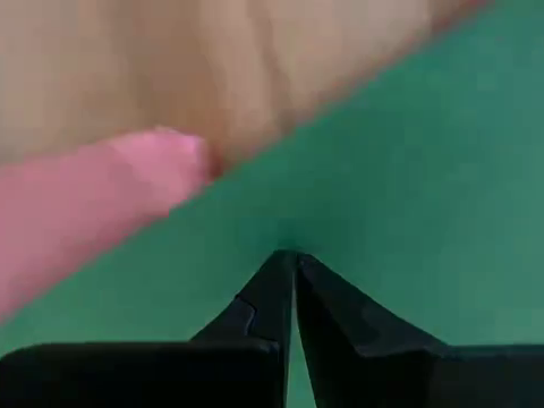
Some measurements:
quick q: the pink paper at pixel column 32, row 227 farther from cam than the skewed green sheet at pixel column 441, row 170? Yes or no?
Yes.
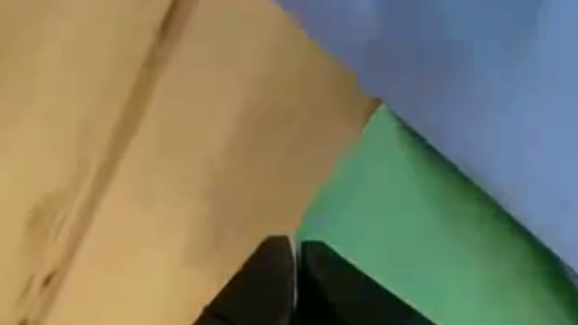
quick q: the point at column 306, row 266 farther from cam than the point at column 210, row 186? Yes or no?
No.
